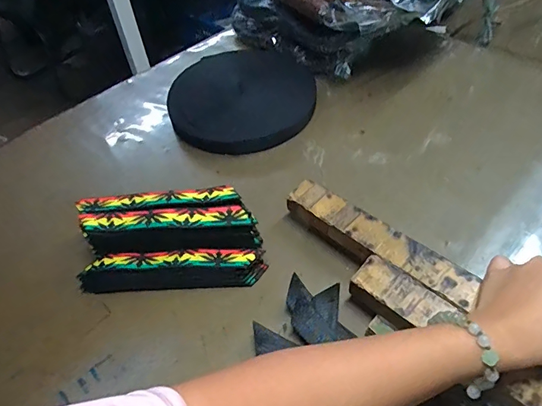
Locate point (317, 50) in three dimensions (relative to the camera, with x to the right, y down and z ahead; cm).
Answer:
(7.3, -23.8, 67.2)

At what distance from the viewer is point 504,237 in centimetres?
45.4

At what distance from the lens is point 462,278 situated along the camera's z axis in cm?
37.6

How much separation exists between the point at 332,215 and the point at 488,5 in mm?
543

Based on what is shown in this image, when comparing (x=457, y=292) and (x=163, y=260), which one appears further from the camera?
(x=163, y=260)

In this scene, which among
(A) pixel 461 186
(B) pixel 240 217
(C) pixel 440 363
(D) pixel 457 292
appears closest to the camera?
(C) pixel 440 363

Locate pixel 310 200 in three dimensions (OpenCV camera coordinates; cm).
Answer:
(4.2, -0.2, 45.5)

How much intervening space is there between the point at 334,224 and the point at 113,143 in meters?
0.371

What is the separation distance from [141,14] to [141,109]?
3.273ft

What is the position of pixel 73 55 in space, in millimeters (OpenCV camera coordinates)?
(-1138, -853, 2484)

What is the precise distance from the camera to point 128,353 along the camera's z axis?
399 mm

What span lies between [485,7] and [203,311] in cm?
68.7

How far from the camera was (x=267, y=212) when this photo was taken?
508 millimetres

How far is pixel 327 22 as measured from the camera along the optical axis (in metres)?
0.592

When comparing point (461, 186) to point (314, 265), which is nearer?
point (314, 265)

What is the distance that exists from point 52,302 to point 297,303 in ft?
0.858

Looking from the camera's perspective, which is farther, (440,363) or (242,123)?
(242,123)

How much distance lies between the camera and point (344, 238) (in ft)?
1.402

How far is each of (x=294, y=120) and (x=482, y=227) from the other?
0.922 feet

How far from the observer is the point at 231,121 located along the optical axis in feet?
1.937

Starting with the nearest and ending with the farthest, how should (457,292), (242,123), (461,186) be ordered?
(457,292), (461,186), (242,123)

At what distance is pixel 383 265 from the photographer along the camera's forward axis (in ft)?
1.287

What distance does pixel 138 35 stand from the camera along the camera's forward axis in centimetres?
154.3
